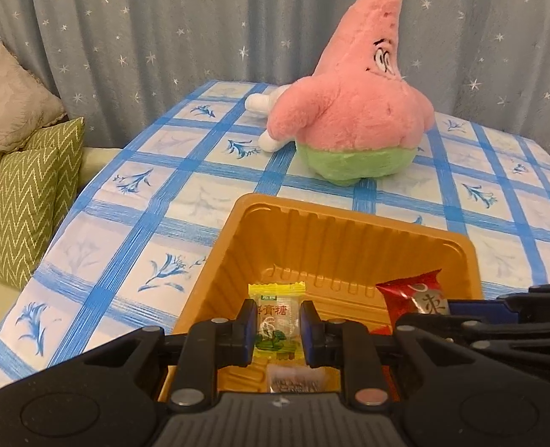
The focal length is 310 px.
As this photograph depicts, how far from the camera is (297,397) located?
0.061m

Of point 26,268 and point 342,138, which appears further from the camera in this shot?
point 26,268

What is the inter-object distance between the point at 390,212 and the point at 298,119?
0.487 ft

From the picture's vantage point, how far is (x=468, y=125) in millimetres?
528

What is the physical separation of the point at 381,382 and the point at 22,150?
1045 mm

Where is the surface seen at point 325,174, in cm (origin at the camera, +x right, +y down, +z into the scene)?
(5.7, -5.5, 34.9)

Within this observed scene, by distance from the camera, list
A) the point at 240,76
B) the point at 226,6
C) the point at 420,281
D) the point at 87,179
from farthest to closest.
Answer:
the point at 87,179, the point at 240,76, the point at 226,6, the point at 420,281

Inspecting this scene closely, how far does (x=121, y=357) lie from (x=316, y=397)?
0.055 m

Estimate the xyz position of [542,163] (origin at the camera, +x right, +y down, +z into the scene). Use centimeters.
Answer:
(53.2, -12.4, 45.0)

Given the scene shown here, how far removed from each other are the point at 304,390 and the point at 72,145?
2.729ft

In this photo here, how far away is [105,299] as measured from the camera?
0.266 metres

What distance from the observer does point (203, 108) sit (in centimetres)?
53.9

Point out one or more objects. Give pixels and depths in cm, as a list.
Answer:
- yellow sweet (277, 322): 14.1 cm
- pink plush (356, 115): 29.3 cm
- red sweet (415, 297): 15.5 cm
- orange tray (373, 233): 25.3 cm
- checked desk (128, 233): 32.4 cm

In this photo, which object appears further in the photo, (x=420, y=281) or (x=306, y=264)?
(x=306, y=264)

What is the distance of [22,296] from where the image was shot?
25.3cm

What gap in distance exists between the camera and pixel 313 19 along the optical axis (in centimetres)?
55.1

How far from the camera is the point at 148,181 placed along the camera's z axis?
0.385 m

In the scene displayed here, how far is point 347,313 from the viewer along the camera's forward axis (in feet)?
0.855
